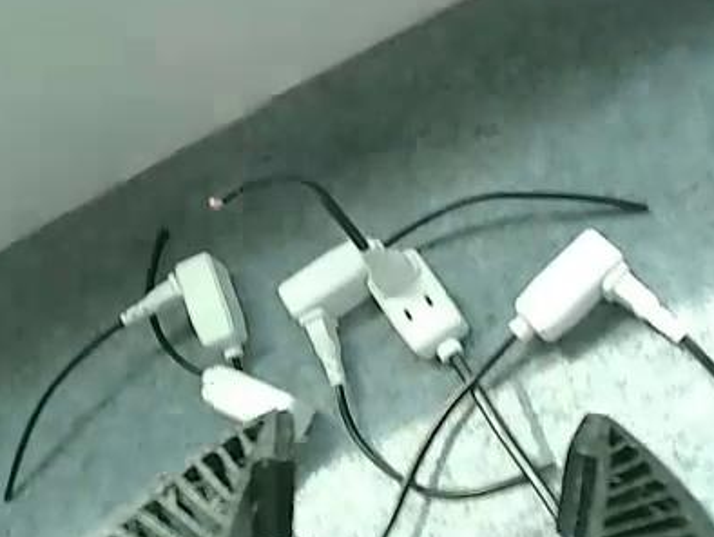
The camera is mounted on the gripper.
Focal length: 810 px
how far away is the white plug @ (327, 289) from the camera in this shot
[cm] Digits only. 39.5
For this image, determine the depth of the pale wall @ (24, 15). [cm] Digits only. 40.2
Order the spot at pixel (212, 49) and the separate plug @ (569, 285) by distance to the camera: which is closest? separate plug @ (569, 285)
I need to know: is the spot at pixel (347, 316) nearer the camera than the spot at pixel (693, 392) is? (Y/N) N
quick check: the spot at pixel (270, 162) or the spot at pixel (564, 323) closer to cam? spot at pixel (564, 323)
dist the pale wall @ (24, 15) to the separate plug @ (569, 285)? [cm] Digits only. 29.1
